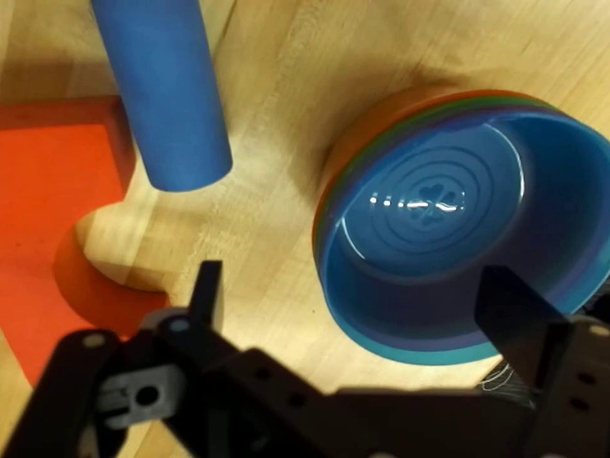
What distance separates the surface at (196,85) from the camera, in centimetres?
17cm
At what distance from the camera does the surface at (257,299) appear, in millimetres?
278mm
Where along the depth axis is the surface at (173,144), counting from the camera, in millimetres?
181mm
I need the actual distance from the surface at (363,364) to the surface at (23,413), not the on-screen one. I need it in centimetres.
26cm
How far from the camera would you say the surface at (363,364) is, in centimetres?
32cm
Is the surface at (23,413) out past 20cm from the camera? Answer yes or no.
No
